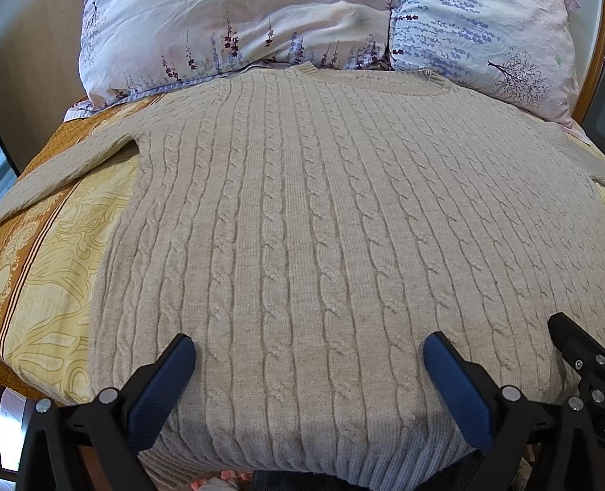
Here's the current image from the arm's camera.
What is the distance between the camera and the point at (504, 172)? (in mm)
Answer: 185 mm
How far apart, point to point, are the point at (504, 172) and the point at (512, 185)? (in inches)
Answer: 0.7 in
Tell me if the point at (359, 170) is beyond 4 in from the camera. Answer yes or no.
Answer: yes
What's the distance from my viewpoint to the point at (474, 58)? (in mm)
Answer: 280 mm
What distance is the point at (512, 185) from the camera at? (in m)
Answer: 0.175 m
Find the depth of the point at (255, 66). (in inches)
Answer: 13.5 in
